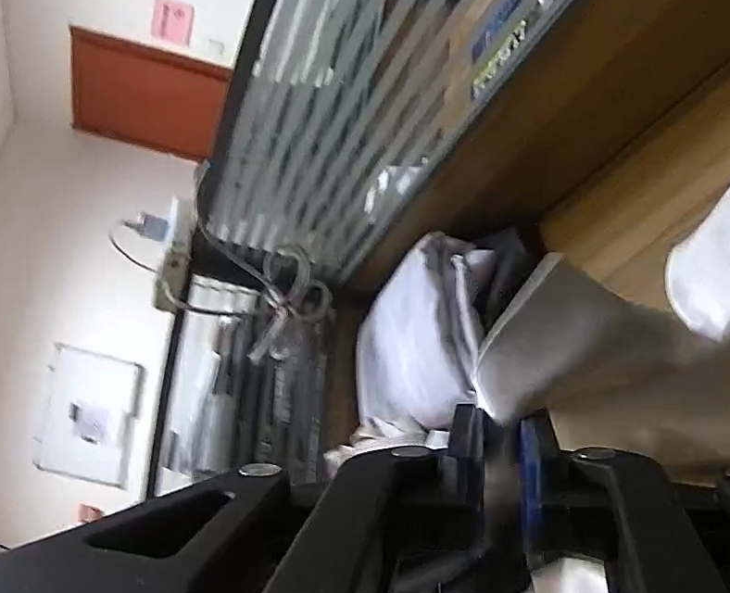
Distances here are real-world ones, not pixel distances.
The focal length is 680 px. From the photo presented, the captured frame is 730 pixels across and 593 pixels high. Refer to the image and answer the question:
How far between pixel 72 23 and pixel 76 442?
220.4 cm

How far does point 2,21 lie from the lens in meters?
3.17

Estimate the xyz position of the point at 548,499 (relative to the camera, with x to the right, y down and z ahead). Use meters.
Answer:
(0.025, 0.028, 0.091)

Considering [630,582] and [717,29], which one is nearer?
[630,582]

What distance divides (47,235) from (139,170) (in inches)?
27.06

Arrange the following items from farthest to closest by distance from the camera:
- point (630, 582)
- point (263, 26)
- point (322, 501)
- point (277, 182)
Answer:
point (277, 182)
point (263, 26)
point (322, 501)
point (630, 582)

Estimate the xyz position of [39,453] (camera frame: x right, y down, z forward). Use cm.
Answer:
(-185.8, 87.8, 356.4)

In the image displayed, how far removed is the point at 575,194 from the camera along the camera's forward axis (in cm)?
66.0

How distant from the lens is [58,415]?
3.64 m

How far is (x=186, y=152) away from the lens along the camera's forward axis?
407.2cm

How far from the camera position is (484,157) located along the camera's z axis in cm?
63.2

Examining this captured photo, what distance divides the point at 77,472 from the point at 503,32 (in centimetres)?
373.9

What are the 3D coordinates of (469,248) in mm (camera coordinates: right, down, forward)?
(109, -50, 731)

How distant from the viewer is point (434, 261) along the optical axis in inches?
27.67

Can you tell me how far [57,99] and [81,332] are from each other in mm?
1337

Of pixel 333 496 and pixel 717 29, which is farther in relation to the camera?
pixel 717 29

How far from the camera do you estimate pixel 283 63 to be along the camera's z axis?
23.14 inches

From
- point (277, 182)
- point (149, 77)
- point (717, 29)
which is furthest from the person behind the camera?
point (149, 77)

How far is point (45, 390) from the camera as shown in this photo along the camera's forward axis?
3651 millimetres

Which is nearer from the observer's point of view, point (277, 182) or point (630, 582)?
point (630, 582)

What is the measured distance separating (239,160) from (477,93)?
0.922ft

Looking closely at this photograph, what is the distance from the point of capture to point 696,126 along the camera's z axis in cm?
50.1

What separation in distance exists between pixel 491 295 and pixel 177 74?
3.14 meters
